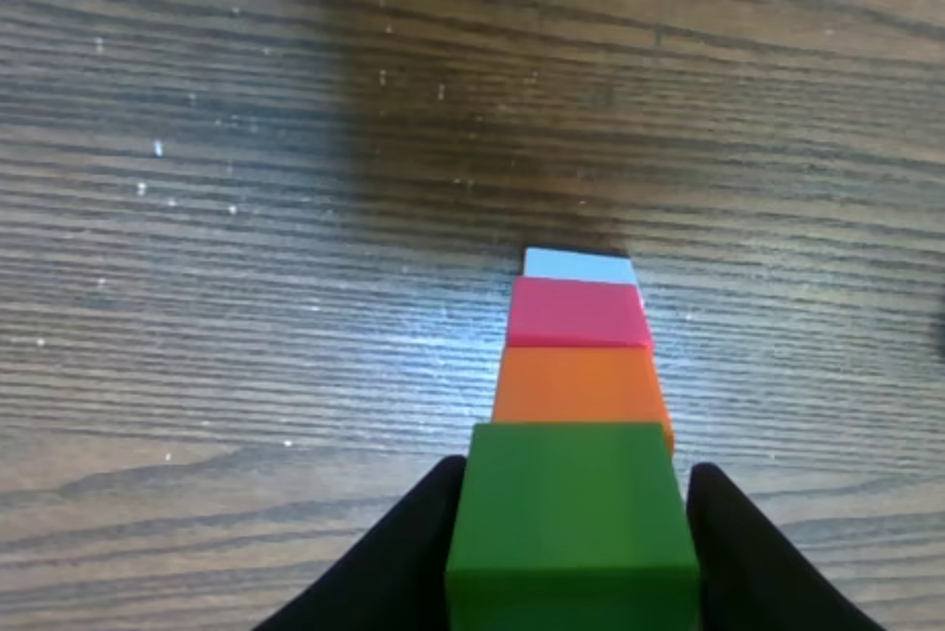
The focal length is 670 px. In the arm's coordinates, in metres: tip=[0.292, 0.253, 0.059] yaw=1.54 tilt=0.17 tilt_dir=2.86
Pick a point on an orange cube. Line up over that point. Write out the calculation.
Orange cube: pixel (565, 385)
Spot straight below the gripper: (576, 497)
Gap right in the picture ≈ -0.001 m
Gap up in the picture ≈ 0.012 m
Picture right, in the arm's axes = (cos(yaw), sin(yaw)) = (cos(1.54), sin(1.54)) = (0.031, 1.000)
Picture up, in the arm's axes = (-sin(yaw), cos(yaw)) = (-1.000, 0.031)
Move = gap right · picture right + gap up · picture up = -0.001 · (0.031, 1.000) + 0.012 · (-1.000, 0.031) = (-0.012, -0.001) m
New position = tip + move = (0.292, 0.253) + (-0.012, -0.001) = (0.280, 0.252) m
Distance to move = √((-0.012)² + (-0.001)²) = 0.012 m
Already lined up (within 0.02 m)? 0.012 < 0.02, so yes
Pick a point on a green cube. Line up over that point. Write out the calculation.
Green cube: pixel (570, 574)
Spot straight below the gripper: (576, 497)
Gap right in the picture ≈ -0.001 m
Gap up in the picture ≈ 0.010 m, ignoring height (the point only appears below the landing spot because of the viewpoint)
Picture right, in the arm's axes = (cos(yaw), sin(yaw)) = (cos(1.54), sin(1.54)) = (0.031, 1.000)
Picture up, in the arm's axes = (-sin(yaw), cos(yaw)) = (-1.000, 0.031)
Move = gap right · picture right + gap up · picture up = -0.001 · (0.031, 1.000) + 0.010 · (-1.000, 0.031) = (-0.010, -0.001) m
New position = tip + move = (0.292, 0.253) + (-0.010, -0.001) = (0.282, 0.252) m
Distance to move = √((-0.010)² + (-0.001)²) = 0.010 m
Already lined up (within 0.02 m)? 0.010 < 0.02, so yes
